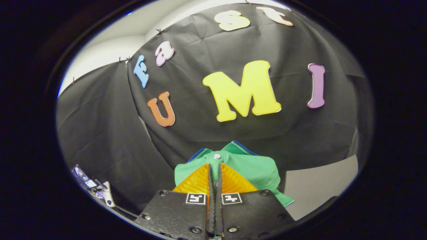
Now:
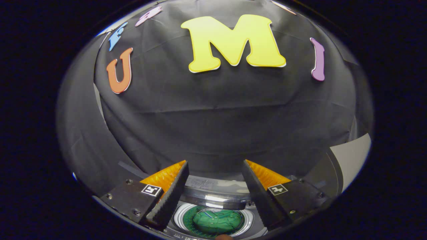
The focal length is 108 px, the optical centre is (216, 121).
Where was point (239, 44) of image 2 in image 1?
[246, 100]
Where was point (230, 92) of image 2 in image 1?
[244, 131]
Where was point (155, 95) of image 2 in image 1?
[196, 131]
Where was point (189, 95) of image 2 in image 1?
[220, 133]
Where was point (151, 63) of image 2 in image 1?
[188, 109]
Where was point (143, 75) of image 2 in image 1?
[184, 117]
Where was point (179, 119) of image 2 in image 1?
[214, 146]
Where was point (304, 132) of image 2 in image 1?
[303, 150]
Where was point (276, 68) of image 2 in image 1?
[274, 111]
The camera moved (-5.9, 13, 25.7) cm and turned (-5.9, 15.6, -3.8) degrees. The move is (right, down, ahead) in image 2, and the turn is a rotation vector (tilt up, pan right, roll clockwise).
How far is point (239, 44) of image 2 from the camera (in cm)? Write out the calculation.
In image 1: (246, 100)
Lens distortion: too large to triangulate
Estimated depth ≈ 26.7 cm
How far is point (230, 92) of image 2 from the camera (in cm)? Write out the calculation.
In image 1: (244, 131)
Lens distortion: too large to triangulate
Estimated depth ≈ 38.1 cm
